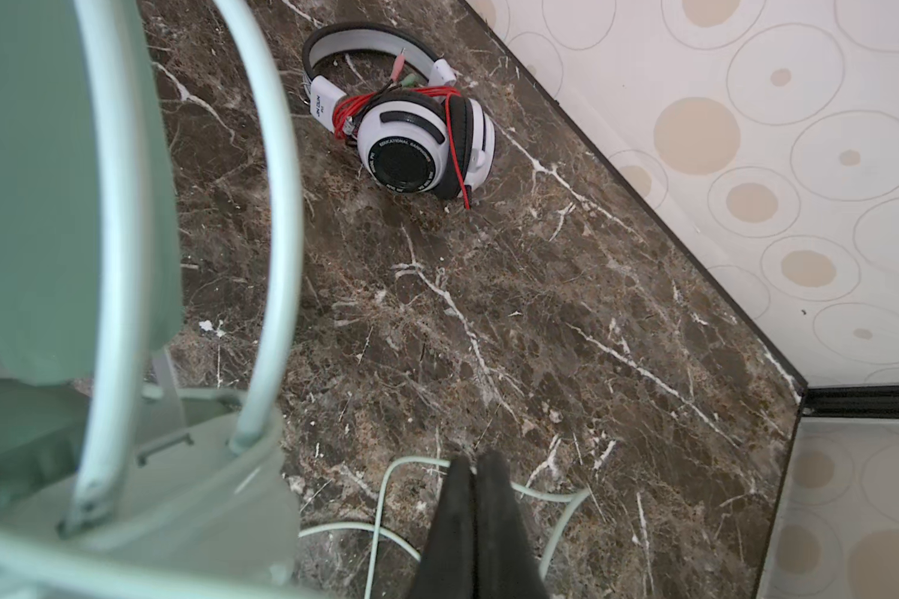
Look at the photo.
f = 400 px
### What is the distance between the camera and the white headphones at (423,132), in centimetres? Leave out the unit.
37.8

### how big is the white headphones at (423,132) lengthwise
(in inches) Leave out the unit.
9.3

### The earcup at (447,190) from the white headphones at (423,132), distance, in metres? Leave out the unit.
0.064

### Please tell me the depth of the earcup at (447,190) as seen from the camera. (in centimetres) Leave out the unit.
41.9

